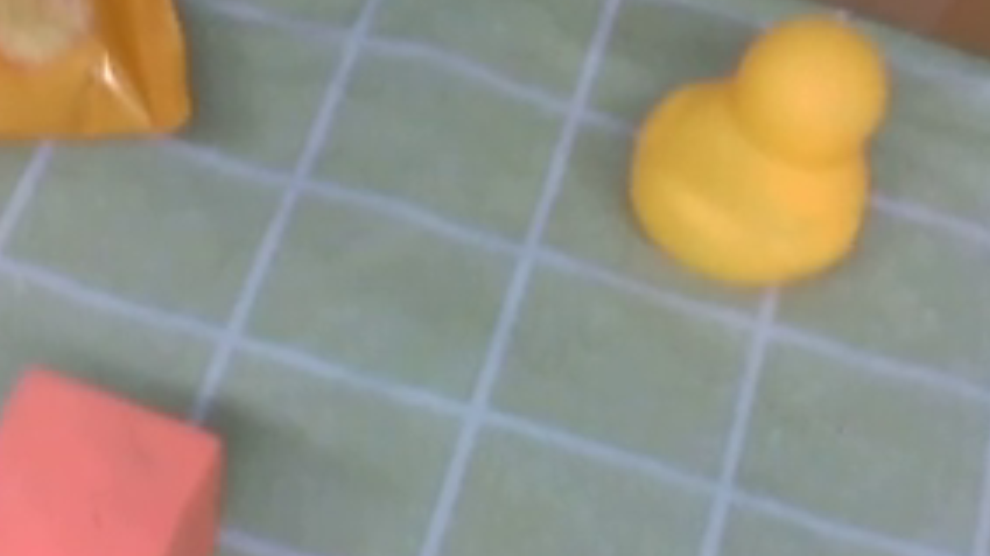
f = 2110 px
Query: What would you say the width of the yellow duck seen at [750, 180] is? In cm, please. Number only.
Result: 4.4
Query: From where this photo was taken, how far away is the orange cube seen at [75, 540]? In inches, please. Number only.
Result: 13.0
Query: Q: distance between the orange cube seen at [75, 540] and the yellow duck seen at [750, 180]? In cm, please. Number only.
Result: 15.1
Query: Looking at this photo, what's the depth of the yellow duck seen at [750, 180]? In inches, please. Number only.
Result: 15.9
